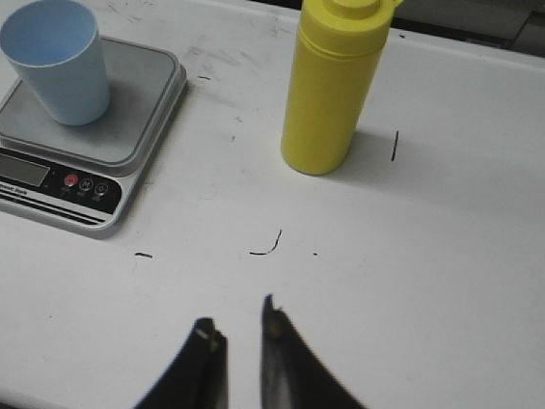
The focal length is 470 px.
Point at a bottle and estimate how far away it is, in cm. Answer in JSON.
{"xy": [342, 36], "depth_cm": 30.8}
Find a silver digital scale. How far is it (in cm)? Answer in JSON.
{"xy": [46, 171], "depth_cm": 42.6}
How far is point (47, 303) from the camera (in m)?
0.391
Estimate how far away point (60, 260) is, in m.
0.409
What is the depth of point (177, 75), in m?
0.465
